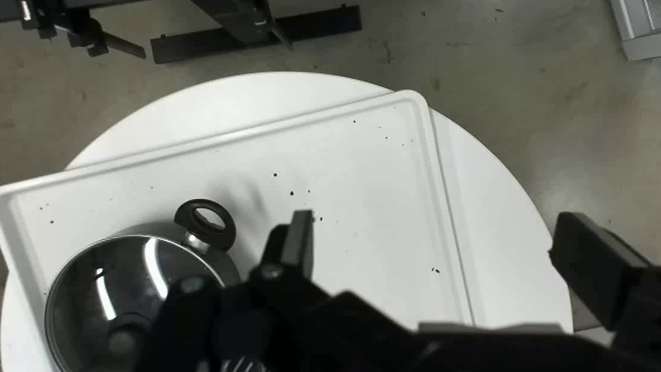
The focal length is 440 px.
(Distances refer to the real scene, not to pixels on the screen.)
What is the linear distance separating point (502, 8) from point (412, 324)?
42.77 inches

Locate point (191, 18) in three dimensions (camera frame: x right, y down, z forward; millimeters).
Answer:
(-418, -506, 1346)

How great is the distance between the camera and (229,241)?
1.877 ft

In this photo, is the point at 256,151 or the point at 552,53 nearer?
the point at 256,151

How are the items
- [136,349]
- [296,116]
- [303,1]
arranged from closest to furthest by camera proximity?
[136,349], [296,116], [303,1]

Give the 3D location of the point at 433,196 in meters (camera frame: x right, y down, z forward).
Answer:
(0.156, 0.015, 0.657)

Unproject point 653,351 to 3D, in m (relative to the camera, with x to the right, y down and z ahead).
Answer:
(0.061, 0.031, 0.081)

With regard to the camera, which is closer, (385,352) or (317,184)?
(385,352)

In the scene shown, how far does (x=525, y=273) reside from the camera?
671mm

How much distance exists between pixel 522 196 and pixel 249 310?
625 mm

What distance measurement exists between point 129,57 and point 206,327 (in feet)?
4.865

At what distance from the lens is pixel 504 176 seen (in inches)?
25.59

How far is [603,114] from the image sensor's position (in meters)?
1.387

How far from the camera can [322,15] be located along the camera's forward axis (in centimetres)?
132.1

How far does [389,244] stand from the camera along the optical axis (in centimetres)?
67.4

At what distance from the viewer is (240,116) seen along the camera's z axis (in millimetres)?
650

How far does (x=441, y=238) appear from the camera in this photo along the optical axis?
666 millimetres

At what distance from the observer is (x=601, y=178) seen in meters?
1.423

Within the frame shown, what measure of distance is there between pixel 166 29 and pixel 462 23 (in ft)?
2.978

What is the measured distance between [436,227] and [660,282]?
56.5 centimetres

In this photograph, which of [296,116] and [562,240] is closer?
[562,240]

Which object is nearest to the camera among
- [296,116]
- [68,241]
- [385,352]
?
[385,352]

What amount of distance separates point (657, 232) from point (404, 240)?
4.162 ft
